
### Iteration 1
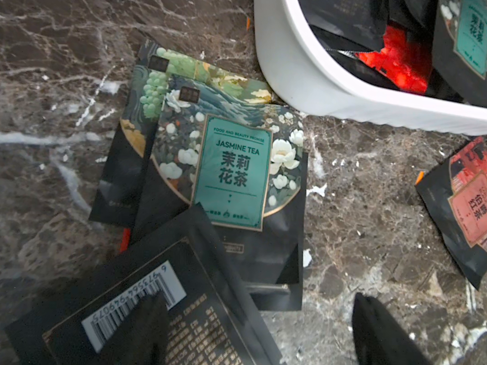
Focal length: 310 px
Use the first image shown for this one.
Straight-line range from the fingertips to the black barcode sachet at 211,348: 0.055 meters.

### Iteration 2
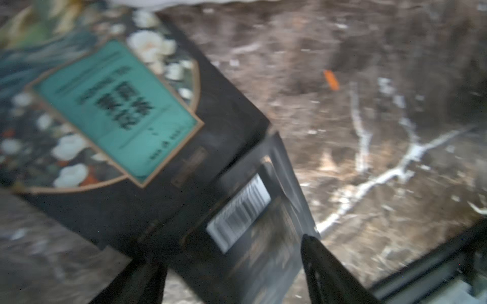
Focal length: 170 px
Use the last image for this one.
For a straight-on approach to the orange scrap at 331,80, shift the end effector 0.067 meters to the right and 0.073 meters up.

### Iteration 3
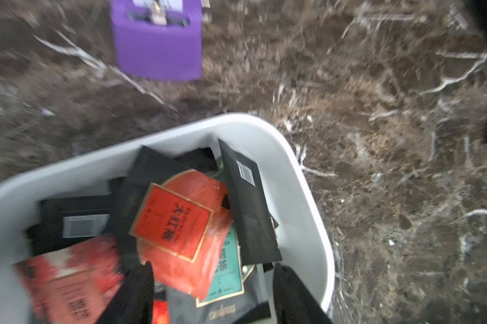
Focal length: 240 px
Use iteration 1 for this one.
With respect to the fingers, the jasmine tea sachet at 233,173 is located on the left.

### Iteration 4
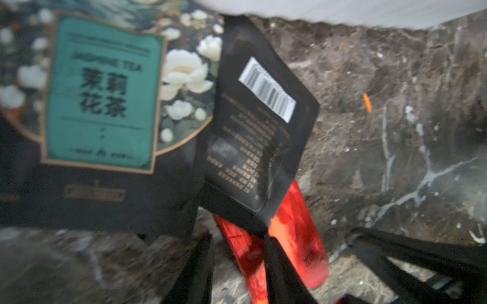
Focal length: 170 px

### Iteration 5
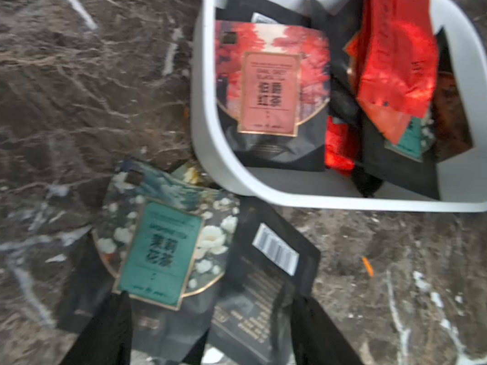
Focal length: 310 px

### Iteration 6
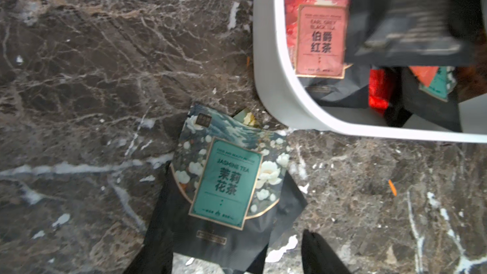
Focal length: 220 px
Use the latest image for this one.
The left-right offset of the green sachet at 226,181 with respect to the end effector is 0.010 meters to the left.
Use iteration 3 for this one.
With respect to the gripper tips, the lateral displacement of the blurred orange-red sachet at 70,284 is 0.107 meters to the left.
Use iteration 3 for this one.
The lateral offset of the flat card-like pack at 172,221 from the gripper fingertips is 0.035 meters to the left.
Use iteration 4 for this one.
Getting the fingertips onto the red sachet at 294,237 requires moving 0.031 meters to the right, 0.002 meters up and 0.002 meters forward.
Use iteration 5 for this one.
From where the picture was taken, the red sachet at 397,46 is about 0.209 meters away.
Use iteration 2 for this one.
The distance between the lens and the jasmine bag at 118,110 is 0.065 meters.
